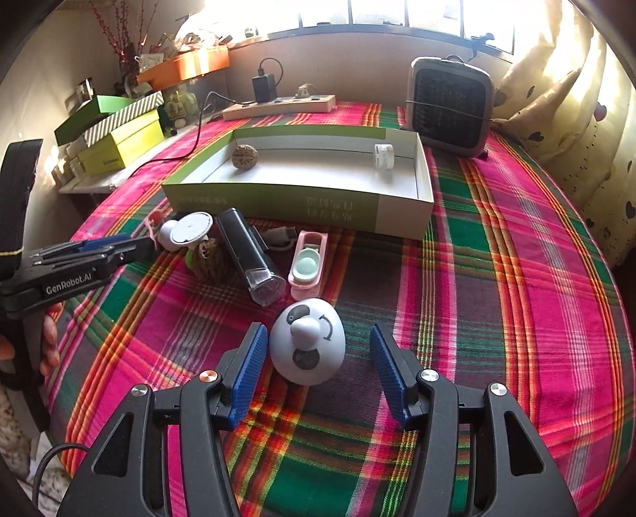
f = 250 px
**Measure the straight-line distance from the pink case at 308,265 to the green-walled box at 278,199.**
Straight line: 2.7 inches.

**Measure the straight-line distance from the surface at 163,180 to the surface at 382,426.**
Straight line: 14.9 inches.

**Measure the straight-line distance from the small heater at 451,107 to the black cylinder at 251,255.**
Straight line: 11.5 inches.

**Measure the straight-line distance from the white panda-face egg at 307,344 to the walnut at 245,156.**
Straight line: 8.8 inches.

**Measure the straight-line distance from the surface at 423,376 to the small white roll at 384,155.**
Straight line: 8.3 inches.

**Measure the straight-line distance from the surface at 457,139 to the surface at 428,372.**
Straight line: 11.7 inches.

